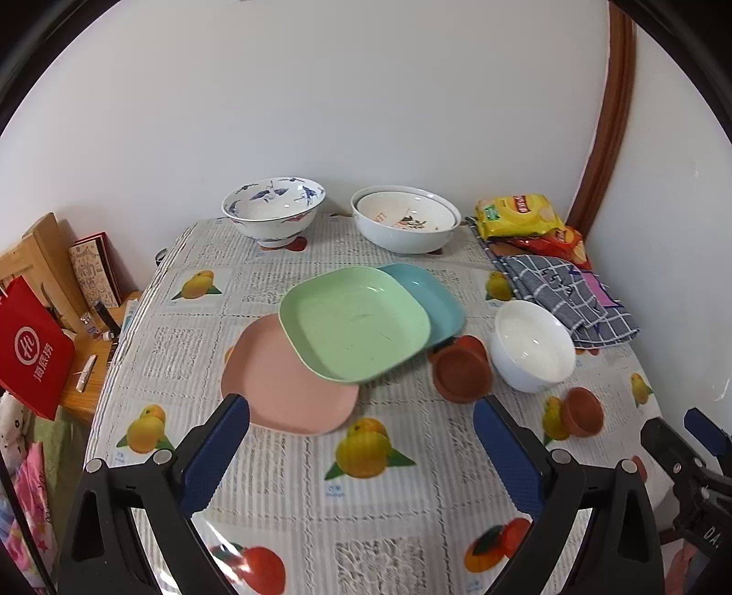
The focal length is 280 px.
how far behind point (480,494), depth-wise, is the blue-patterned bowl seen at (273,211)?
a. 41.1 cm
b. 28.3 cm
c. 59.9 cm
d. 19.4 cm
b

Estimate the camera's range to the blue plate seen at (435,296).
a. 38.6 cm
b. 21.4 cm
a

Hey, which is nearer the camera, the white bowl seen at (532,345) or the pink plate seen at (283,388)?
a. the pink plate
b. the white bowl
a

is point (516,244) behind the green plate seen at (356,321) depth-wise
a. Yes
b. No
a

what depth is point (169,142) at
a. 39.6 cm
b. 56.7 cm
a

Depth reading at the fruit-print tablecloth seen at (366,503)?
a. 6.3 cm
b. 11.7 cm
c. 21.7 cm
d. 3.4 cm
c

For this image, is point (374,382) less than 20 cm away from the camera?
a. Yes
b. No
b

need distance the fruit-print tablecloth seen at (366,503) to the blue-patterned bowl seen at (273,211)
a. 215.5 cm
b. 50.7 cm
c. 104.5 cm
b

